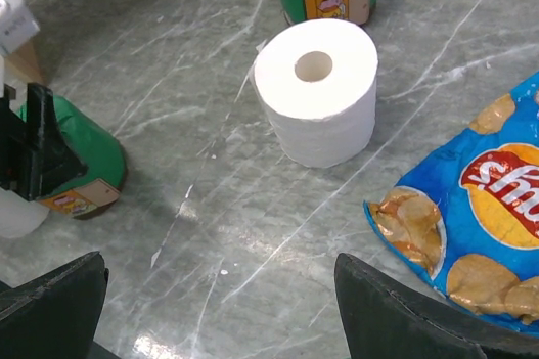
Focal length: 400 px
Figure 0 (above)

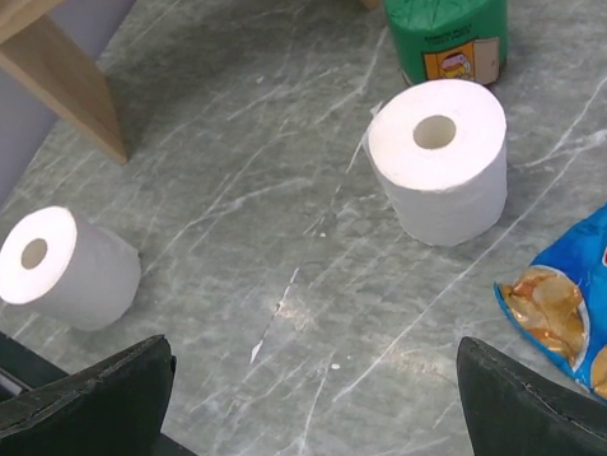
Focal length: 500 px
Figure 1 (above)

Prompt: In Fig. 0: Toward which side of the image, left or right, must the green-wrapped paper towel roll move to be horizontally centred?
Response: Right.

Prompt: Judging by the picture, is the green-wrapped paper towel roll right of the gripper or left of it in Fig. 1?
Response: Right.

